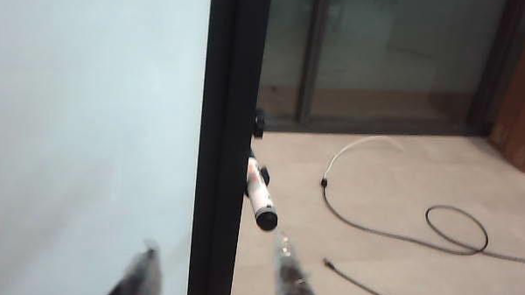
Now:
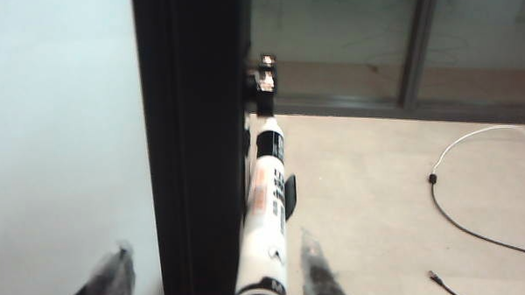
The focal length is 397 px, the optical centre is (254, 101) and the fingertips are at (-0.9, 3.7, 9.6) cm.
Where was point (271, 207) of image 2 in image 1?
[259, 179]
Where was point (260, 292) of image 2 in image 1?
[267, 210]
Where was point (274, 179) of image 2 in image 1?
[257, 168]
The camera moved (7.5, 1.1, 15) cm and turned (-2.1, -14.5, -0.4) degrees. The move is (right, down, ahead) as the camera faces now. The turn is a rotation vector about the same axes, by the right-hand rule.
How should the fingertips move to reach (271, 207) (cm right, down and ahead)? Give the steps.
In image 1: (259, 179)
Lens distortion: small
Without the rotation = (259, 179) rotated by (2.1, 14.5, 0.4) degrees = (361, 167)
Parallax in x = 361 - 271 = 90 px
Pixels from centre = 361 - 254 = 107 px
Depth = (focal length × move right - pixels from centre × move ahead) / parallax = (397 × 7.5 - 107 × 15) / 90 = (2977.5 - 1605) / 90 = 1372.5 / 90 = 15.2 cm
Right of the camera = (x - centre x) × depth / focal length = (271 - 254) × 15.2 / 397 = 0.7 cm
Down from the camera = (y - centre y) × depth / focal length = (207 - 101) × 15.2 / 397 = 4.1 cm
Offset = (right, down, depth) - fingertips = (0.7, 4.1, 15.2) - (-0.9, 3.7, 9.6) = (1.6, 0.4, 5.6) cm
Is that point where the fingertips would close? no
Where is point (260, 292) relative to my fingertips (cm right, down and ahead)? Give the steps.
In image 1: (267, 210)
Lens distortion: small
Without the rotation = (267, 210) rotated by (2.1, 14.5, 0.4) degrees = (369, 199)
Parallax in x = 369 - 260 = 109 px
Pixels from centre = 369 - 254 = 115 px
Depth = (focal length × move right - pixels from centre × move ahead) / parallax = (397 × 7.5 - 115 × 15) / 109 = (2977.5 - 1725) / 109 = 1252.5 / 109 = 11.5 cm
Right of the camera = (x - centre x) × depth / focal length = (260 - 254) × 11.5 / 397 = 0.2 cm
Down from the camera = (y - centre y) × depth / focal length = (292 - 101) × 11.5 / 397 = 5.5 cm
Offset = (right, down, depth) - fingertips = (0.2, 5.5, 11.5) - (-0.9, 3.7, 9.6) = (1.1, 1.8, 1.9) cm
Is that point where the fingertips would close? no
